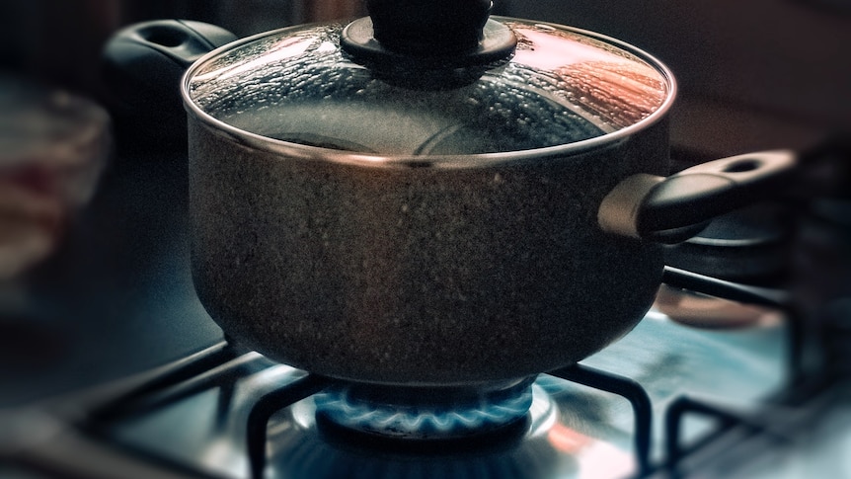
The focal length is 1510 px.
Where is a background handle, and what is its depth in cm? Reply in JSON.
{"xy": [156, 65], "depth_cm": 80.9}
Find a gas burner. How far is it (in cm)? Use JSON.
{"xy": [424, 409], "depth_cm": 66.6}
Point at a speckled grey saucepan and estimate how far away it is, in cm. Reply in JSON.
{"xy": [437, 201], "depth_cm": 57.9}
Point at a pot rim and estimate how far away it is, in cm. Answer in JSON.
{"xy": [425, 162], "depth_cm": 57.5}
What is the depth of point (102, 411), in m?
0.670
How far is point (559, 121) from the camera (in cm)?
61.5
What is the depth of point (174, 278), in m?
0.797
